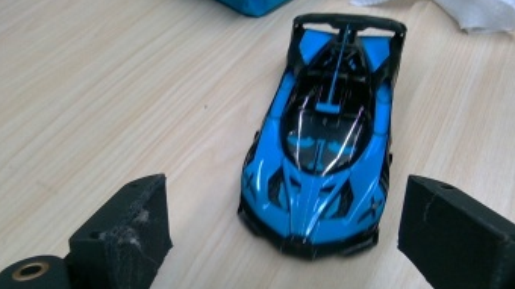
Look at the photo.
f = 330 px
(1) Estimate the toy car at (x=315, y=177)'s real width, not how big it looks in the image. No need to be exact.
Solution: 6 centimeters.
